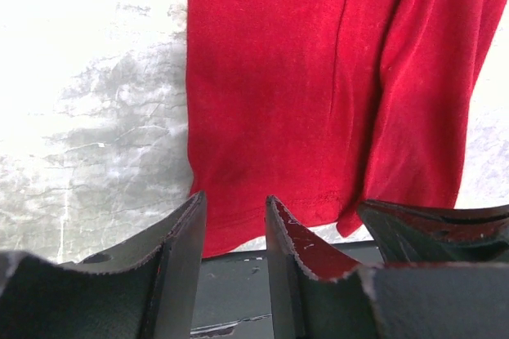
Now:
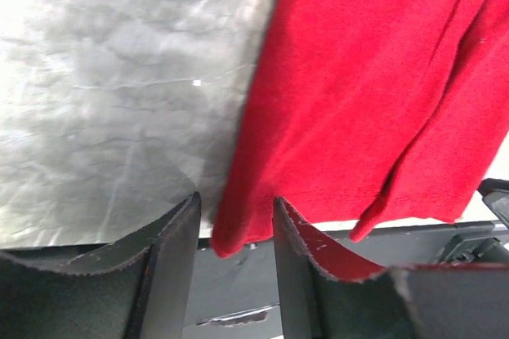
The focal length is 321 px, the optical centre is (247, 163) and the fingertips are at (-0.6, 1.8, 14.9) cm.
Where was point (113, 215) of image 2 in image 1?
[66, 243]
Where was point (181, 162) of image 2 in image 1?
[108, 200]
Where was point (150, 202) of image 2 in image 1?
[92, 232]
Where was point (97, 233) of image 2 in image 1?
[57, 258]
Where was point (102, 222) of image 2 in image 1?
[58, 249]
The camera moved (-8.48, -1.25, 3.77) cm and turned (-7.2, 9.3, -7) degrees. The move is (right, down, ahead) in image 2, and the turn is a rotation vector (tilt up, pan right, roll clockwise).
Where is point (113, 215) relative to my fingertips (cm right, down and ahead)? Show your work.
In image 1: (66, 243)
Lens distortion: small
Corrected for the turn = (66, 243) rotated by (7.2, -9.3, 7) degrees = (-13, 180)
Shift in x = -13 − 113 = -126 px
Pixels from centre = -13 − 247 = -260 px
Depth = (focal length × move right − pixels from centre × move ahead) / shift = (321 × (-8.48) − (-260) × 3.77) / (-126) = (-2722.08 − (-980.2)) / (-126) = -1741.88 / (-126) = 13.8 cm
Right of the camera = (x − centre x) × depth / focal length = (113 − 247) × 13.8 / 321 = -5.8 cm
Down from the camera = (y − centre y) × depth / focal length = (215 − 163) × 13.8 / 321 = 2.2 cm
From the fingertips = (right, down, depth) − fingertips = (-5.8, 2.2, 13.8) − (-0.6, 1.8, 14.9) = (-5.2, 0.4, -1.1) cm
Between the fingers? no
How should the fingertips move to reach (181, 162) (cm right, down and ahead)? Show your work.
In image 1: (108, 200)
Lens distortion: small
Corrected for the turn = (108, 200) rotated by (7.2, -9.3, 7) degrees = (40, 139)
Shift in x = 40 − 181 = -141 px
Pixels from centre = 40 − 247 = -207 px
Depth = (focal length × move right − pixels from centre × move ahead) / shift = (321 × (-8.48) − (-207) × 3.77) / (-141) = (-2722.08 − (-780.39)) / (-141) = -1941.69 / (-141) = 13.8 cm
Right of the camera = (x − centre x) × depth / focal length = (181 − 247) × 13.8 / 321 = -2.8 cm
Down from the camera = (y − centre y) × depth / focal length = (162 − 163) × 13.8 / 321 = 0.0 cm
From the fingertips = (right, down, depth) − fingertips = (-2.8, 0.0, 13.8) − (-0.6, 1.8, 14.9) = (-2.2, -1.8, -1.1) cm
Between the fingers? no
